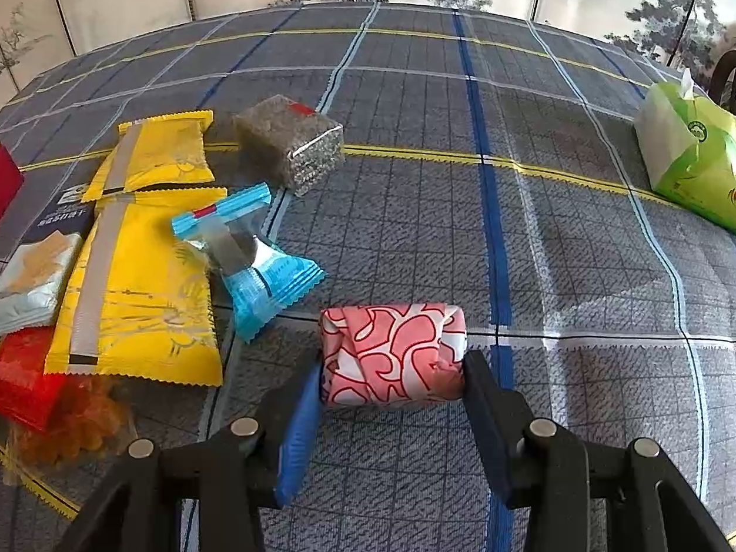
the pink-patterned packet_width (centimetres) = 4
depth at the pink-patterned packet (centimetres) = 11
